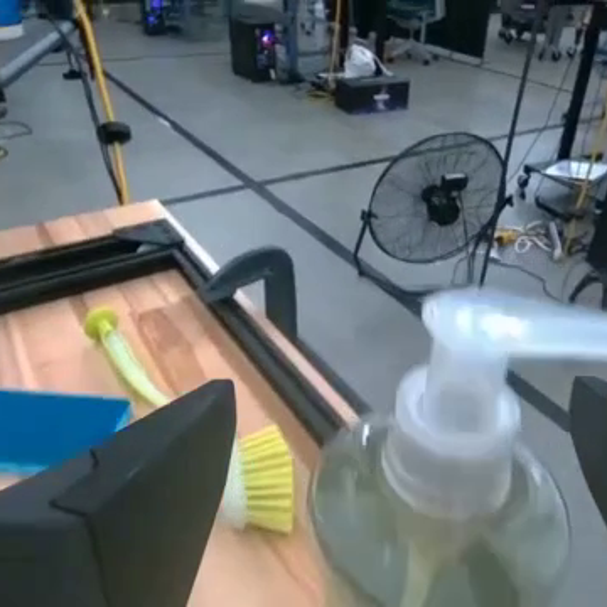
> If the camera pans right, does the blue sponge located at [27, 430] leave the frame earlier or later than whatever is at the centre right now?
earlier
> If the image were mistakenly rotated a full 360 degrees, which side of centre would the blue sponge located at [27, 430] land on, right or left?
left
